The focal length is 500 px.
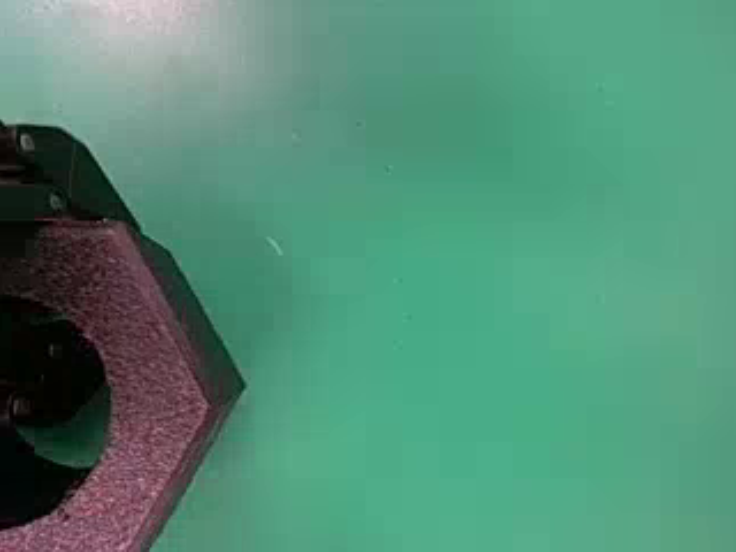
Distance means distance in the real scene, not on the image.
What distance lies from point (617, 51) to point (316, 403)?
8.96 inches

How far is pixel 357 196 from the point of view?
0.202m

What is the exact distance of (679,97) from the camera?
0.275m

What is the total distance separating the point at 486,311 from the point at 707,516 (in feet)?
0.699

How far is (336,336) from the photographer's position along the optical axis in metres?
0.200

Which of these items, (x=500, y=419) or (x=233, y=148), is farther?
(x=500, y=419)

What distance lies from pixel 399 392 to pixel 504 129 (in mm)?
128

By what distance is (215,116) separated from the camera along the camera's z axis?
0.180 m

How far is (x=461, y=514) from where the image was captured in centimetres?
23.1

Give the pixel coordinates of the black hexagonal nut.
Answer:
(143, 346)

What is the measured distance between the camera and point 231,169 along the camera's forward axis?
0.181 meters

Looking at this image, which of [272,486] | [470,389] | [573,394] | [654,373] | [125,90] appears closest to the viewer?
[125,90]

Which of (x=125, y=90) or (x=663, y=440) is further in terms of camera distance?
(x=663, y=440)

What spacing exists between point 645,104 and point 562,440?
179 millimetres

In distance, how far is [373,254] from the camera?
8.10 inches

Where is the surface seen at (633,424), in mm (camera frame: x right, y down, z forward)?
(144, 81, 275)

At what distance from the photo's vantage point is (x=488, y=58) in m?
0.228

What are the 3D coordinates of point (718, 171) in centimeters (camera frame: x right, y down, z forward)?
(19.9, -5.9, 29.1)
